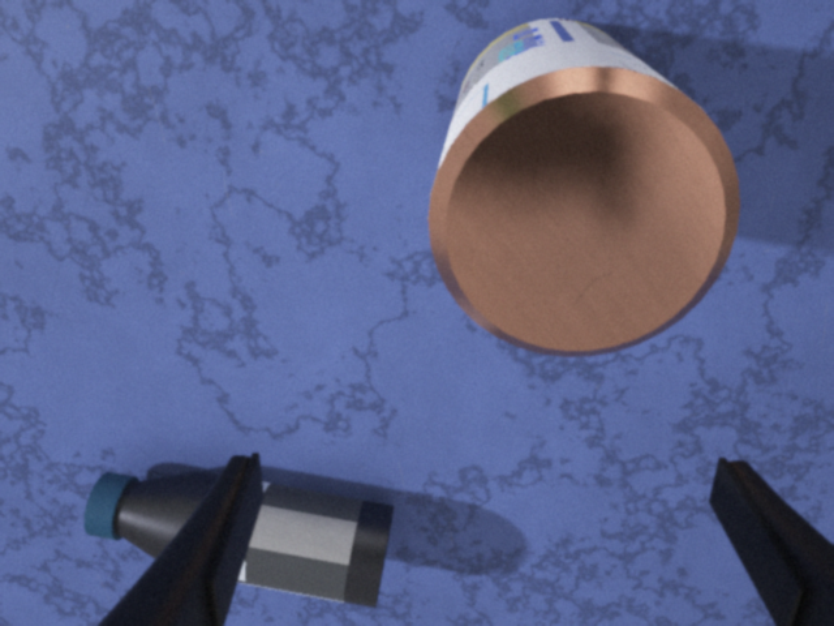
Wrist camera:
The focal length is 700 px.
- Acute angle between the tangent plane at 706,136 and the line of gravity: 46 degrees
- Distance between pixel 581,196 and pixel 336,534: 0.22 m
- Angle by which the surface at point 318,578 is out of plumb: 82 degrees
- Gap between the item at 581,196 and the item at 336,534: 0.15 m
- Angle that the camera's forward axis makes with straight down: 28 degrees
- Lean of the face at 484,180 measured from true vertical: 90 degrees
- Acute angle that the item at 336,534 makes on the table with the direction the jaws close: 8 degrees
